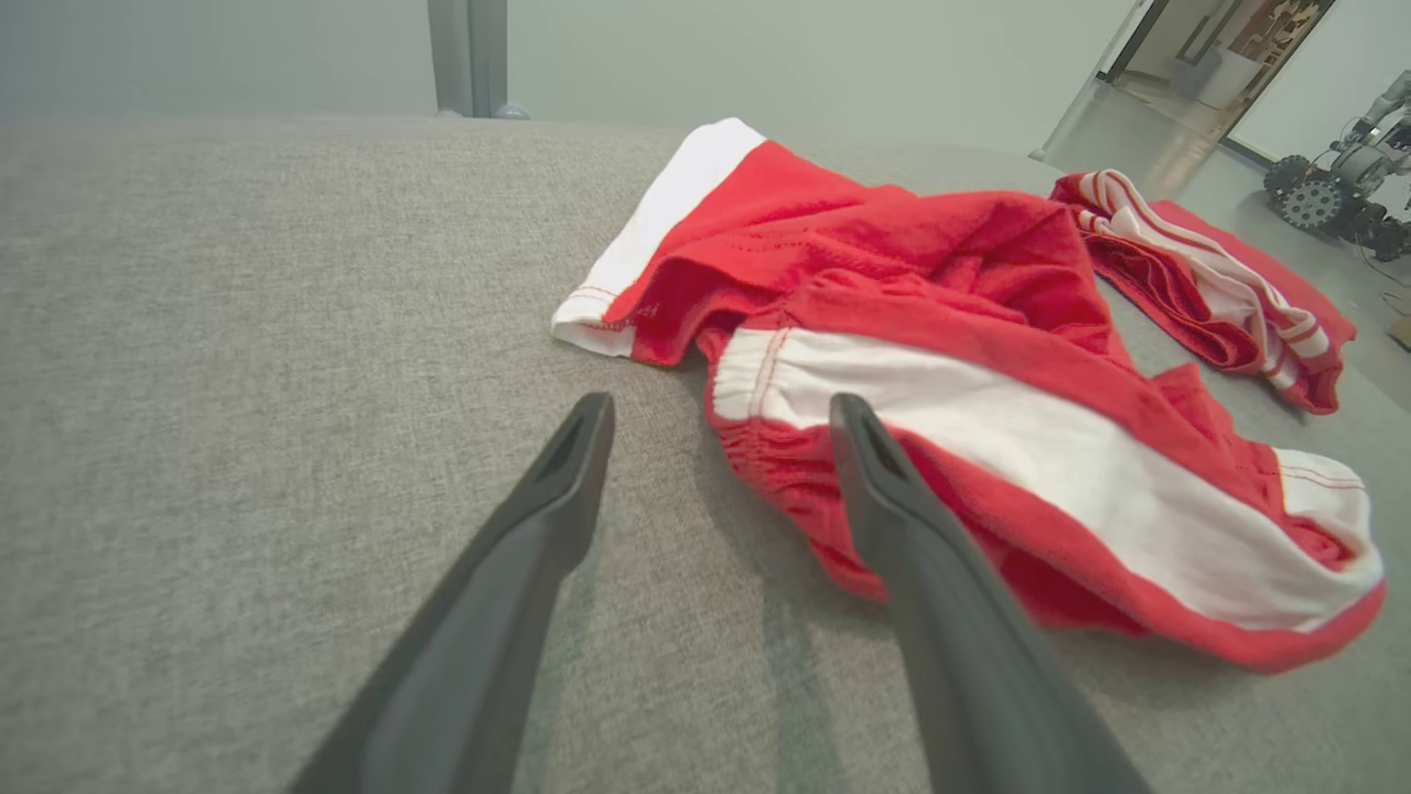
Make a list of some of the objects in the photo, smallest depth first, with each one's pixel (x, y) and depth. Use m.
red and white shirt: [977, 328], 0.123 m
red striped cloth: [1227, 301], 0.281 m
white bin: [1235, 72], 3.339 m

